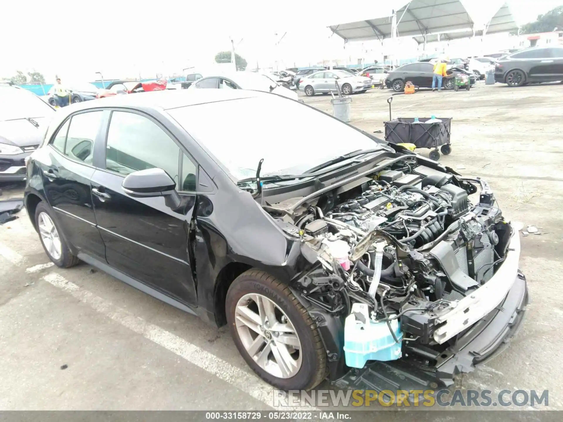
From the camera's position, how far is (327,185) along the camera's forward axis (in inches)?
113

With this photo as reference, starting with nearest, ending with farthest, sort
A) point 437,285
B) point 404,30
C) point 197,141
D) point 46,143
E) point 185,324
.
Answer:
1. point 437,285
2. point 197,141
3. point 185,324
4. point 46,143
5. point 404,30

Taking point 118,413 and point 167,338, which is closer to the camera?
point 118,413

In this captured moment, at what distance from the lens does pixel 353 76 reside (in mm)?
24203

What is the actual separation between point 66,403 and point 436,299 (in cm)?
239

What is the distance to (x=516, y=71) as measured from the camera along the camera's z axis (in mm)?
18828

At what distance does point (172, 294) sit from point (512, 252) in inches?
93.2

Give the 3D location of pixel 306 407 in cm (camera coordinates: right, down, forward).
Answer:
(15, 118, 245)

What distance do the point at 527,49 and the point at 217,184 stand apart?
20286 millimetres

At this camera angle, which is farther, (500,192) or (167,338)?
(500,192)

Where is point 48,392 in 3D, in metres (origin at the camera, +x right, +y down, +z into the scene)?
(-1.54, 1.21, 2.71)

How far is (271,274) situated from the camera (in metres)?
2.29

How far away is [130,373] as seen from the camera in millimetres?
2840

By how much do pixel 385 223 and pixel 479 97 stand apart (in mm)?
16583

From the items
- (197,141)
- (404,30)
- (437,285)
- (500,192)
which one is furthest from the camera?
(404,30)

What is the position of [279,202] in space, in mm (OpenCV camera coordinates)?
(-14, -55, 2619)

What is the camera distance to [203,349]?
303 centimetres

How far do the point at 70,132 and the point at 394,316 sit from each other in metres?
3.35

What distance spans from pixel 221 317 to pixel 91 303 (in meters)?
1.68

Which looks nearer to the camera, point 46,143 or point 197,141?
point 197,141

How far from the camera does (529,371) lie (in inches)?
103

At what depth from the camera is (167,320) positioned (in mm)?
3434

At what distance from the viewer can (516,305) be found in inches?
106
